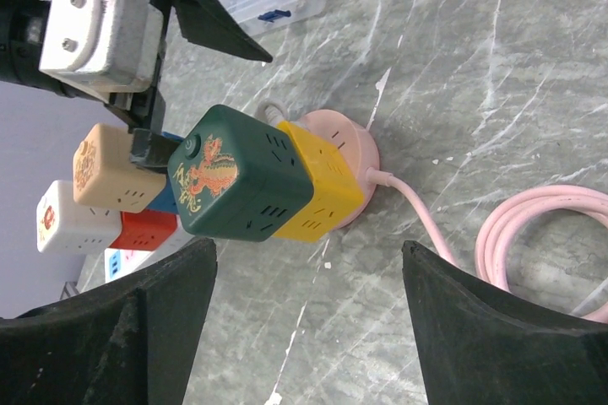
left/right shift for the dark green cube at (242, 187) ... Left by 33 mm
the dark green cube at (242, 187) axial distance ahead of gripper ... 39 mm
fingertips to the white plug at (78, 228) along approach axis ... 114 mm
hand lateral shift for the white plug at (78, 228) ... Left by 220 mm
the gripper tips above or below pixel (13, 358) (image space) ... Above
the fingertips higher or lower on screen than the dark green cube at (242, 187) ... Lower
